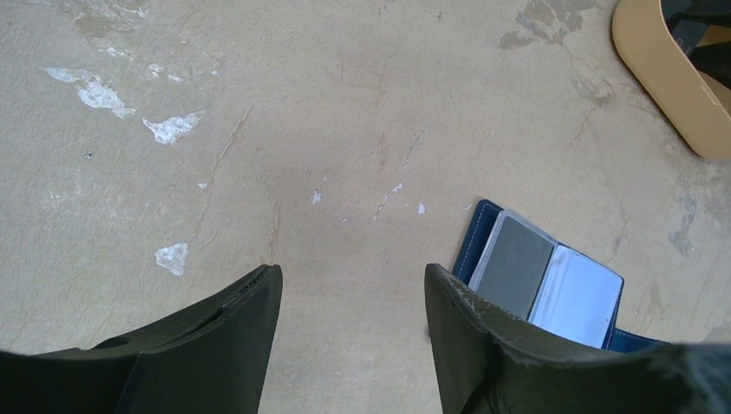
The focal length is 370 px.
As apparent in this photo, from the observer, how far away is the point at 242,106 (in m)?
0.212

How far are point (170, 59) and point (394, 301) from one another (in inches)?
7.55

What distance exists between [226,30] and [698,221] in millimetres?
432

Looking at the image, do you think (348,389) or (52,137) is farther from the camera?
(348,389)

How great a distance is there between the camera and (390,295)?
0.238 metres

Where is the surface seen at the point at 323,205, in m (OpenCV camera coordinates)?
(-0.029, -0.003, 0.226)

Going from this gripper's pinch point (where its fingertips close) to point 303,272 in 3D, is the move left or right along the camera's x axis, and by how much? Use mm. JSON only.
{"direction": "left", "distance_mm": 32}

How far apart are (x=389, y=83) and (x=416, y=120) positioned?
0.100 ft

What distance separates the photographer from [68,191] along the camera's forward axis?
18.2cm

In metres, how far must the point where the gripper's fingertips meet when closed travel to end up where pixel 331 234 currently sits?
0.081

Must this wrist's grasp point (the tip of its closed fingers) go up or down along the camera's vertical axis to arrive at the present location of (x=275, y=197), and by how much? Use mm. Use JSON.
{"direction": "up", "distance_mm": 33}

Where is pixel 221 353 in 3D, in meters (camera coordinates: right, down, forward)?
(-0.035, 0.034, 0.087)

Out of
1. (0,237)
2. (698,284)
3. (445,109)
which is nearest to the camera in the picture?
(0,237)

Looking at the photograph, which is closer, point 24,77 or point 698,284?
point 24,77

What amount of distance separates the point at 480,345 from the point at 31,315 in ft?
0.692

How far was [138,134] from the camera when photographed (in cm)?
19.3

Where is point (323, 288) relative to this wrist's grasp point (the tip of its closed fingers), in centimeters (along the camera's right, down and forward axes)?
(-2.1, 2.2, 7.6)

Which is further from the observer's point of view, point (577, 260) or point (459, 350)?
point (577, 260)

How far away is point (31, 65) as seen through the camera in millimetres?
179

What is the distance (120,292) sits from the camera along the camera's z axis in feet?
0.616

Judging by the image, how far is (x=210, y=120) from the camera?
0.675 ft

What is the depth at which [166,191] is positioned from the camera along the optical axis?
0.646 ft

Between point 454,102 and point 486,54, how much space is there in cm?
4.8

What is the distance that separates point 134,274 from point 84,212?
0.128 feet

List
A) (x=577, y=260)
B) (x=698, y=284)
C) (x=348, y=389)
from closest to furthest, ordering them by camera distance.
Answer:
(x=348, y=389), (x=577, y=260), (x=698, y=284)

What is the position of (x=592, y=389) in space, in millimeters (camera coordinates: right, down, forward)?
(27, 22, 44)

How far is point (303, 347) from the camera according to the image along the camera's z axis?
0.218m
